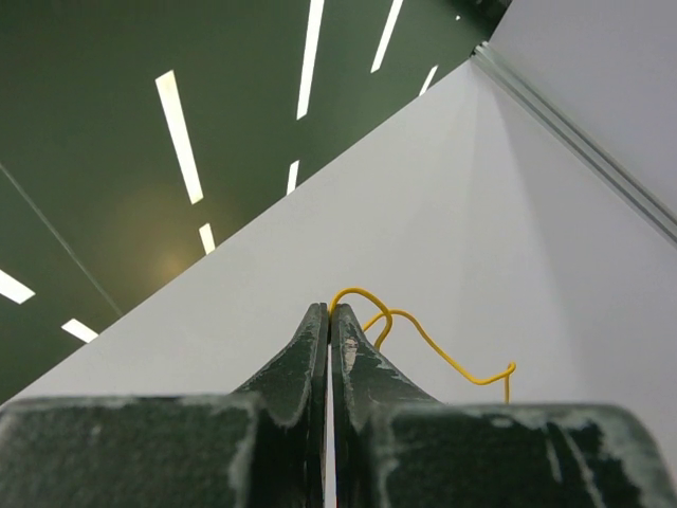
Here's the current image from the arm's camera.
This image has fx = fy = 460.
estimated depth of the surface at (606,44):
73.7 cm
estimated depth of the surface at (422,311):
72.1 cm
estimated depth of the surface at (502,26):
85.3 cm
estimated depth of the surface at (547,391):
70.7 cm
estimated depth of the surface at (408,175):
80.5 cm
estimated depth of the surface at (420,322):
71.5 cm
